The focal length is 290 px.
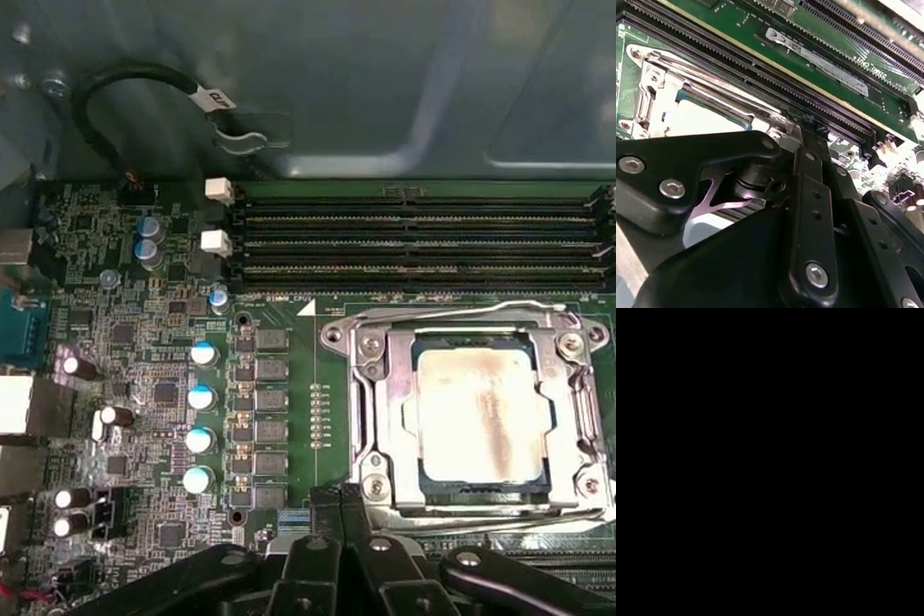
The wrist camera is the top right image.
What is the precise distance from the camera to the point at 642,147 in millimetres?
82

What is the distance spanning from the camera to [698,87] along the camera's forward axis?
0.147m

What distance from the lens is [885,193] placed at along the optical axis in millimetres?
183

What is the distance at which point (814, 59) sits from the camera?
11.1cm

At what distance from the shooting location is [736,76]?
140mm

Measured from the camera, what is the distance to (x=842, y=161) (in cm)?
17.1

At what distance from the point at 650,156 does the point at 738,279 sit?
4.1 centimetres

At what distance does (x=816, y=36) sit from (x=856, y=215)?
0.077 m

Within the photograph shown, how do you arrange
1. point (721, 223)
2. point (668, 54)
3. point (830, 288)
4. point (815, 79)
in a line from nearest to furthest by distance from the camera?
point (830, 288) → point (815, 79) → point (668, 54) → point (721, 223)

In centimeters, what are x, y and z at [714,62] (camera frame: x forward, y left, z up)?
(13.6, 2.6, 4.3)

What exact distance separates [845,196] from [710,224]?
0.533 ft

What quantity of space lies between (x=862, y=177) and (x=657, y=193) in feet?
0.455

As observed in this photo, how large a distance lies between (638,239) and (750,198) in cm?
5.0

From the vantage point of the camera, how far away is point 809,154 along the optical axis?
4.87 inches

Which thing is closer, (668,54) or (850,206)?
(850,206)

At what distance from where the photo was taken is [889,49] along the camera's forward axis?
0.357ft

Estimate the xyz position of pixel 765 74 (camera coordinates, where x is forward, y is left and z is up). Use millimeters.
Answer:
(135, 2, 37)

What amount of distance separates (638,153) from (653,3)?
0.253 feet

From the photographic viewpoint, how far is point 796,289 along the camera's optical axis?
0.058m

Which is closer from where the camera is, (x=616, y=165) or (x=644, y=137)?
(x=616, y=165)

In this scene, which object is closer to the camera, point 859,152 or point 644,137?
point 859,152

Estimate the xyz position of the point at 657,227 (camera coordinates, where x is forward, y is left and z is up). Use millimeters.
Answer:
(71, 27, -18)

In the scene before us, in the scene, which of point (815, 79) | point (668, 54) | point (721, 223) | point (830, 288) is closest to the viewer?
point (830, 288)
